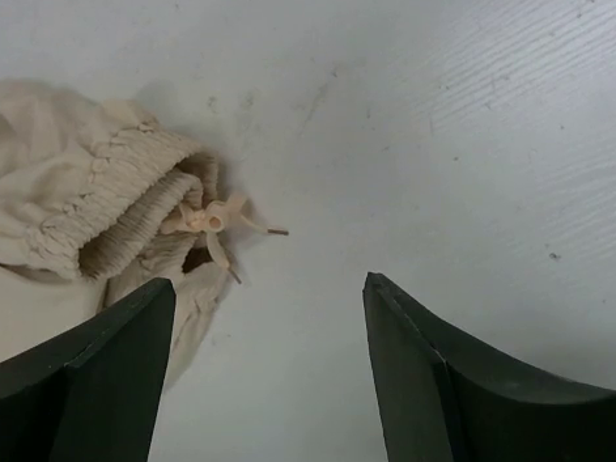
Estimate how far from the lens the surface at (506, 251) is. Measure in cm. 28.6
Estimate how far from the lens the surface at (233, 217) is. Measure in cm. 34.8
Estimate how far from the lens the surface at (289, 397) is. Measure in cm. 35.3
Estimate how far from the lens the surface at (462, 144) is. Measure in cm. 29.1
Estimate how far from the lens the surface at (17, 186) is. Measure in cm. 33.3
